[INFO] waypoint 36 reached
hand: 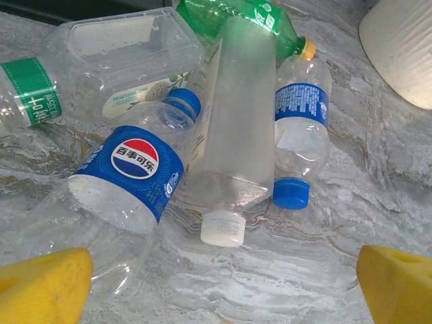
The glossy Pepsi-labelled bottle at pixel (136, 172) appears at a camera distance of 145 mm.
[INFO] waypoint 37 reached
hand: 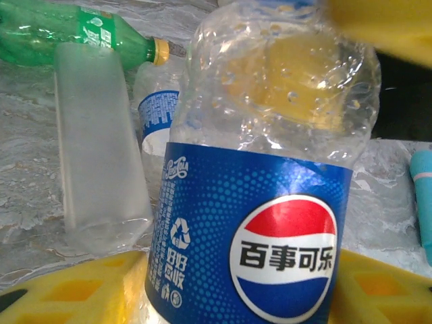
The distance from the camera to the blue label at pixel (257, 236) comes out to 58 mm.
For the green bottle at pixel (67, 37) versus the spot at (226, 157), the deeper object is the green bottle at pixel (67, 37).
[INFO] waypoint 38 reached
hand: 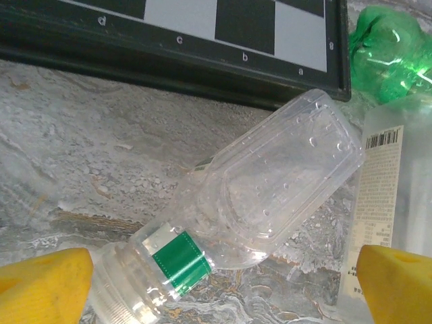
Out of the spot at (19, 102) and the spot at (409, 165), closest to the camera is the spot at (19, 102).
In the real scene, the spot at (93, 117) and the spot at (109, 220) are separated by 64 mm, point to point.
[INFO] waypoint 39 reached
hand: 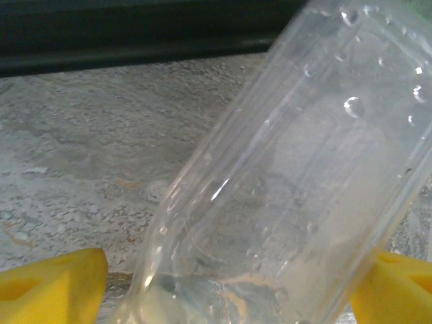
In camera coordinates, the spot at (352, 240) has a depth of 116 mm.
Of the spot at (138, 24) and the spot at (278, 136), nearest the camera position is the spot at (138, 24).
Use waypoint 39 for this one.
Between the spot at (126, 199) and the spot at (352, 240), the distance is 102 mm.
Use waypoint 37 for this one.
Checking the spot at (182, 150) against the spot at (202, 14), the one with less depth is the spot at (182, 150).
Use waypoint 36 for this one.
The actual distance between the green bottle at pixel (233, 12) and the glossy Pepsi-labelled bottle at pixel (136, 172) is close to 199 mm.
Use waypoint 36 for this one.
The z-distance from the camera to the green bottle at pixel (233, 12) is 258 mm.
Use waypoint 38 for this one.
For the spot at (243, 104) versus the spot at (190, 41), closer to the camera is the spot at (190, 41).
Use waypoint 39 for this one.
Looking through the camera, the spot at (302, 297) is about 116 mm away.
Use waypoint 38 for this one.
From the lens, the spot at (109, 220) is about 156 mm away.
